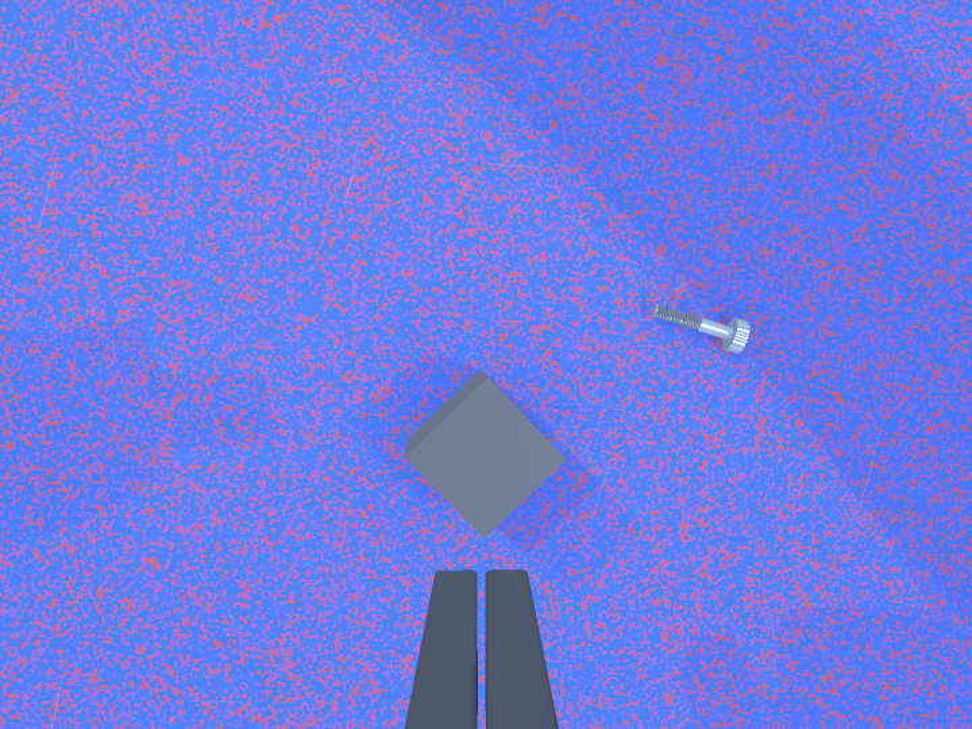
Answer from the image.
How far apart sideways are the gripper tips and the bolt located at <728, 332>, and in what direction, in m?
0.071 m to the right.
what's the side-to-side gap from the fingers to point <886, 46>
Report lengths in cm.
11.8 cm to the right.
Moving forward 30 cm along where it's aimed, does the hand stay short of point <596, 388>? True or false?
False.
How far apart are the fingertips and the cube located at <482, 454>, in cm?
11.1 cm.
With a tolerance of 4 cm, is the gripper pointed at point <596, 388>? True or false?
False.
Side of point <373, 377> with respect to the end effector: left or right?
Left.
